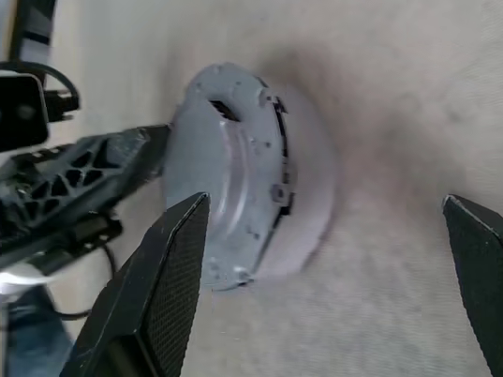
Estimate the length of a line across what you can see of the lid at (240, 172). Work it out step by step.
True size ≈ 7.1 cm
Edges: (163, 192), (332, 149)
Size in pixels = √((332 - 163)² + (192 - 149)²) = 174 px
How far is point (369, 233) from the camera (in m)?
0.127
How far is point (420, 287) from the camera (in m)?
0.113
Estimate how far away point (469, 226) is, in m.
0.086
